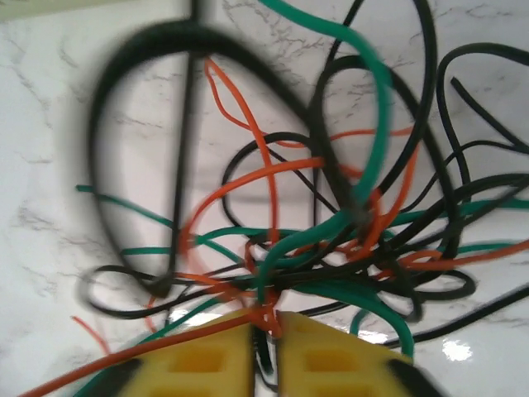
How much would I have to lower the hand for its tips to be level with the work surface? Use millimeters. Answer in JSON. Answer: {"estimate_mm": 67}
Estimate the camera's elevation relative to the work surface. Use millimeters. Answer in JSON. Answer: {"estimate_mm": 152}
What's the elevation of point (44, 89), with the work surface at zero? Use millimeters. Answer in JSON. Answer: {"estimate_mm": 0}
